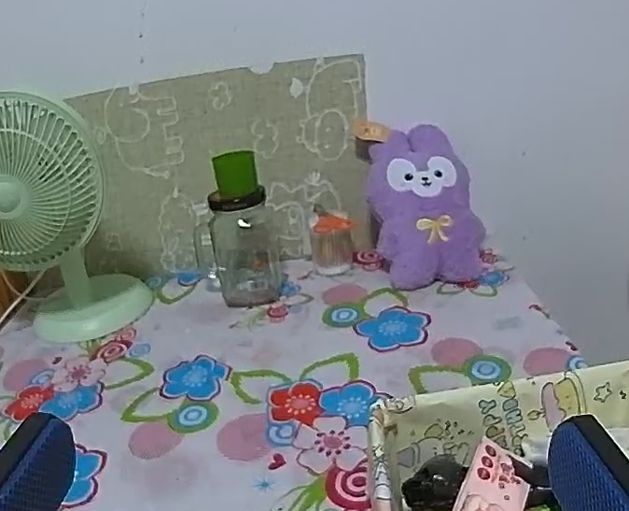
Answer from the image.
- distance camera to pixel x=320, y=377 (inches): 21.9
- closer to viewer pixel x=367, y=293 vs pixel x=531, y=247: pixel x=367, y=293
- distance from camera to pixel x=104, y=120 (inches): 30.1
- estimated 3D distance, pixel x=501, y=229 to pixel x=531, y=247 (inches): 2.5
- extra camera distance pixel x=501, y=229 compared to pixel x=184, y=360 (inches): 9.1
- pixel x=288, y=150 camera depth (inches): 31.2
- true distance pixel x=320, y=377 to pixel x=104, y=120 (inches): 19.0
